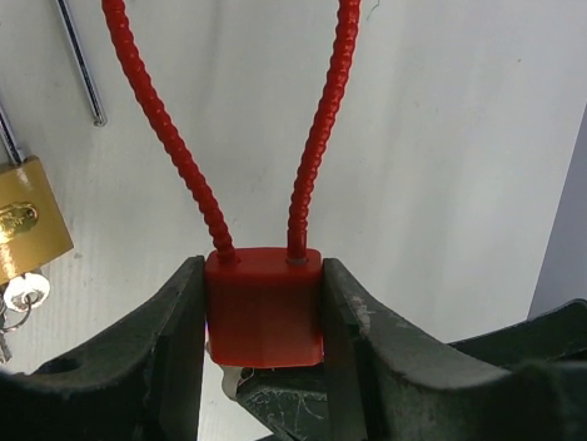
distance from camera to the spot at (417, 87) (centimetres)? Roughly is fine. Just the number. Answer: 36
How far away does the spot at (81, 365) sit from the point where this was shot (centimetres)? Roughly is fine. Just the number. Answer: 7
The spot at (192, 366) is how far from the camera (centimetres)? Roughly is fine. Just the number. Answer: 11
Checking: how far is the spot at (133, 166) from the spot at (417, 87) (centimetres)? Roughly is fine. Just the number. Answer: 22
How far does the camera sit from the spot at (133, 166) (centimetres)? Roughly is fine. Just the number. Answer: 24
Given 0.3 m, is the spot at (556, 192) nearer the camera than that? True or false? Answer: False
